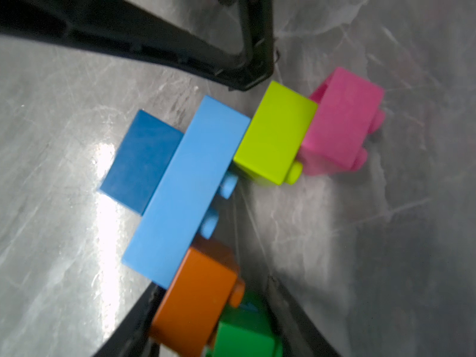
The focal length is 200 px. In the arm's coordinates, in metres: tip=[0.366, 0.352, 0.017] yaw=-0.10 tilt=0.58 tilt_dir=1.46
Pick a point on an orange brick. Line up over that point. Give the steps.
Orange brick: pixel (207, 283)
Spot straight below the gripper: (211, 287)
Offset right in the picture ≈ -0.001 m
Offset up in the picture ≈ 0.013 m
Picture right, in the arm's axes = (cos(yaw), sin(yaw)) = (cos(-0.10), sin(-0.10)) = (0.995, -0.100)
Picture up, in the arm's axes = (-sin(yaw), cos(yaw)) = (0.100, 0.995)
Move = offset right · picture right + offset up · picture up = -0.001 · (0.995, -0.100) + 0.013 · (0.100, 0.995) = (0.000, 0.013) m
New position = tip + move = (0.366, 0.352) + (0.000, 0.013) = (0.366, 0.365) m
Distance to move = √(0.000² + 0.013²) = 0.013 m
Lined up already (within 0.02 m)? 0.013 < 0.02, so yes
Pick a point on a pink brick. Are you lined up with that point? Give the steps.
Pink brick: pixel (348, 117)
Spot straight below the gripper: (211, 287)
Offset right in the picture ≈ 0.046 m
Offset up in the picture ≈ 0.065 m
Picture right, in the arm's axes = (cos(yaw), sin(yaw)) = (cos(-0.10), sin(-0.10)) = (0.995, -0.100)
Picture up, in the arm's axes = (-sin(yaw), cos(yaw)) = (0.100, 0.995)
Move = offset right · picture right + offset up · picture up = 0.046 · (0.995, -0.100) + 0.065 · (0.100, 0.995) = (0.052, 0.060) m
New position = tip + move = (0.366, 0.352) + (0.052, 0.060) = (0.418, 0.412) m
Distance to move = √(0.052² + 0.060²) = 0.079 m
Lined up (within 0.02 m)? 0.079 ≥ 0.02, so no
